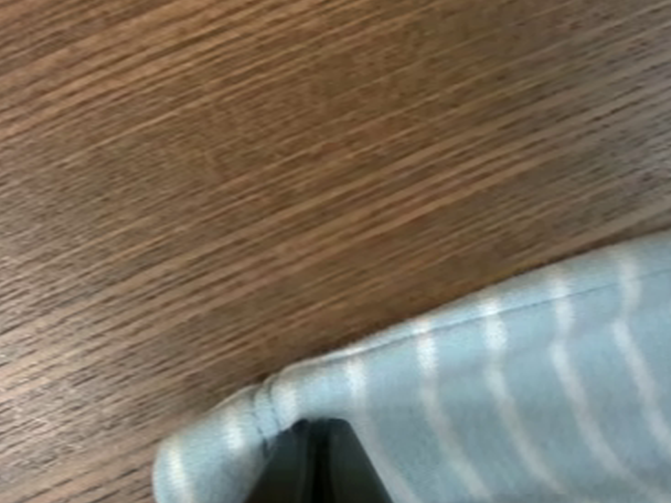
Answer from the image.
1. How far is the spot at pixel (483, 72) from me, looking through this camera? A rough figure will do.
10 cm.
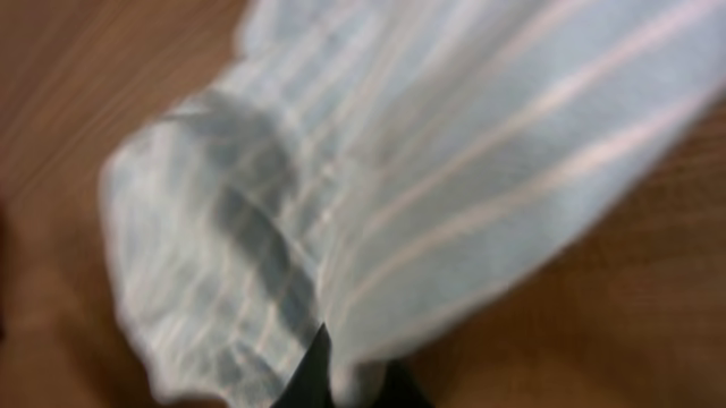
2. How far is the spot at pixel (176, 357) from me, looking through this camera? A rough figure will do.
21 cm.
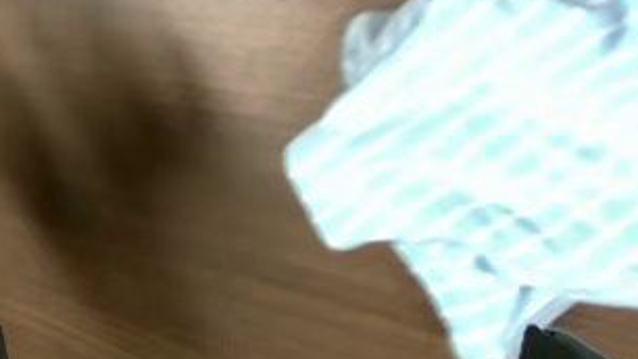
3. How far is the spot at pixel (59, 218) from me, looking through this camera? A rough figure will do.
37 cm.
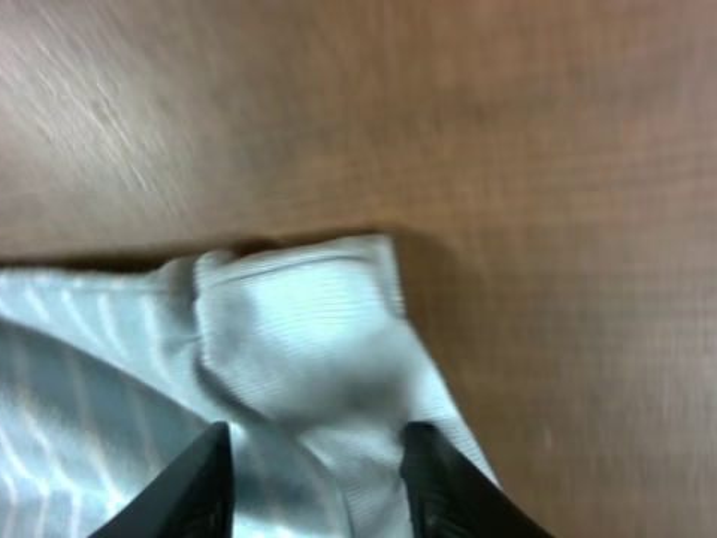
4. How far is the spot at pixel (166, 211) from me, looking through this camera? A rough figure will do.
9 cm.
